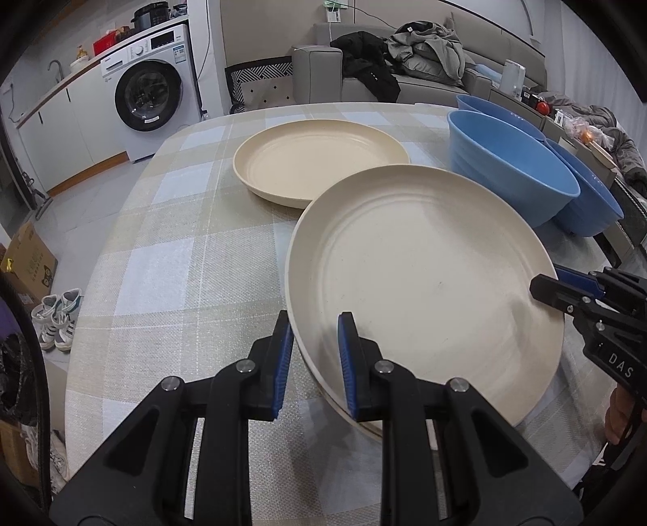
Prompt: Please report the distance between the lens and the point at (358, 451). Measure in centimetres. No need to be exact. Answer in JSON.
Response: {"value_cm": 12}

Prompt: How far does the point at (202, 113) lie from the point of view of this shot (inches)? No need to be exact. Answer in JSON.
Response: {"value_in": 61}

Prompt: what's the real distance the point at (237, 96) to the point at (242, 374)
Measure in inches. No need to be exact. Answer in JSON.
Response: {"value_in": 106}

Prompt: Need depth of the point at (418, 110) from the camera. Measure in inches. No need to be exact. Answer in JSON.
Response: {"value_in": 21}

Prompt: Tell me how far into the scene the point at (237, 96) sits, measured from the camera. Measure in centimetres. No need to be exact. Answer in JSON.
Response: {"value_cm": 204}

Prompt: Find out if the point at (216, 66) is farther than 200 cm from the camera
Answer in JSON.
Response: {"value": false}

